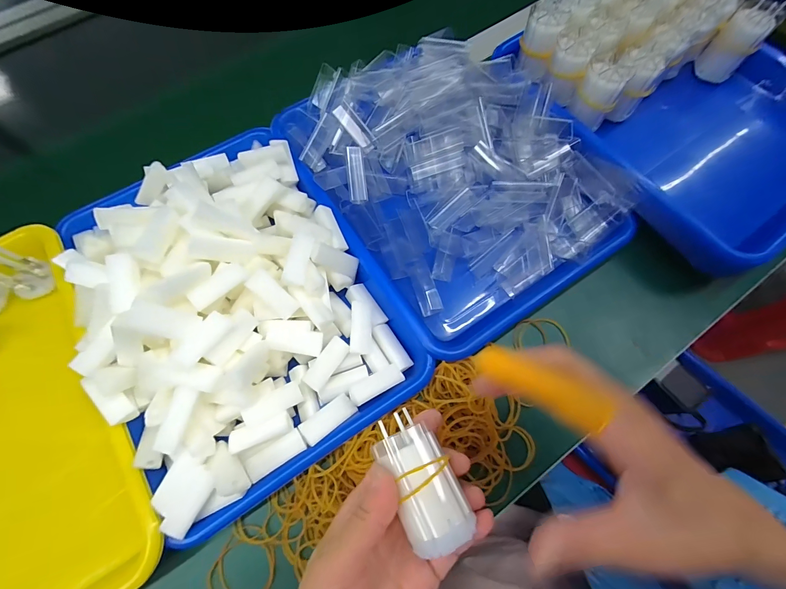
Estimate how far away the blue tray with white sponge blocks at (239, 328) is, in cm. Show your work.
Endpoints: (153, 163), (329, 451)
Physical size: about 28.7 cm
Size in the image = sqrt((329 - 153)^2 + (451 - 163)^2) = 338 px
Focal length: about 340 px
Distance = focal length * physical size / size in the image = 340 * 28.7 / 338 = 28.9 cm
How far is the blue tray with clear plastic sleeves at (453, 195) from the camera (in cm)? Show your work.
Endpoints: (324, 64), (509, 327)
Physical size: about 32.9 cm
Size in the image = sqrt((509 - 324)^2 + (327 - 64)^2) = 322 px
Distance = focal length * physical size / size in the image = 340 * 32.9 / 322 = 34.7 cm
